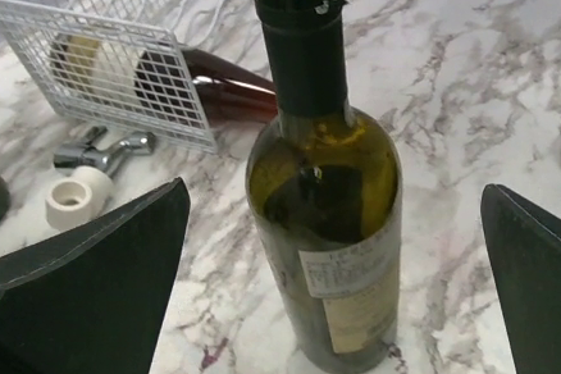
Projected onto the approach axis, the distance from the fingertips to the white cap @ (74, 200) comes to 14.6 centimetres.
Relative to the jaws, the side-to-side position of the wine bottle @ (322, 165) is 0.7 centimetres left.
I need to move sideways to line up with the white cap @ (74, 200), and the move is 23.1 centimetres left.
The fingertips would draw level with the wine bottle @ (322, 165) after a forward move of 4.1 centimetres.
